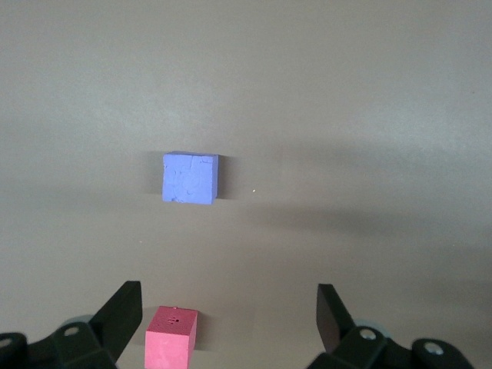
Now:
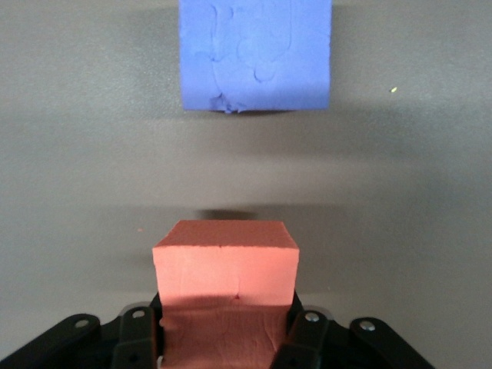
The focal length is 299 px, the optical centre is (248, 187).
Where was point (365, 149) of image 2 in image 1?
[243, 213]
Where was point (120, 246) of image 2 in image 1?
[130, 249]
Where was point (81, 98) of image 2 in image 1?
[121, 183]
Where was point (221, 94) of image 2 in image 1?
[175, 197]
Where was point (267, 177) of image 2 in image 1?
[200, 222]
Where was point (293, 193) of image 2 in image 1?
[211, 230]
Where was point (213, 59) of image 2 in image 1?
[173, 186]
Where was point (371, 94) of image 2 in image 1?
[245, 191]
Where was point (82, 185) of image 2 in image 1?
[116, 220]
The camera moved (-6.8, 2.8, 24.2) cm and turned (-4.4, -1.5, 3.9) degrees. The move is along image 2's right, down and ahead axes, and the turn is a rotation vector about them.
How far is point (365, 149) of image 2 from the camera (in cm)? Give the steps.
Same point in image 1: (243, 213)
Lens distortion: small
With the camera's turn undone = (243, 213) rotated by (4.4, 1.5, -3.9) degrees = (252, 190)
Parallax in x = 252 - 365 = -113 px
Pixels from centre = 252 - 248 = 4 px
Depth = (focal length × move right - pixels from centre × move ahead) / parallax = (299 × (-6.8) - 4 × 24.2) / (-113) = (-2033.2 - 96.8) / (-113) = -2130 / (-113) = 18.8 cm
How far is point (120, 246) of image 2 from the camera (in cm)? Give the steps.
Same point in image 1: (130, 249)
Lens distortion: small
With the camera's turn undone = (130, 249) rotated by (4.4, 1.5, -3.9) degrees = (144, 232)
Parallax in x = 144 - 120 = 24 px
Pixels from centre = 144 - 248 = -104 px
Depth = (focal length × move right - pixels from centre × move ahead) / parallax = (299 × (-6.8) - (-104) × 24.2) / 24 = (-2033.2 - (-2516.8)) / 24 = 483.6 / 24 = 20.2 cm
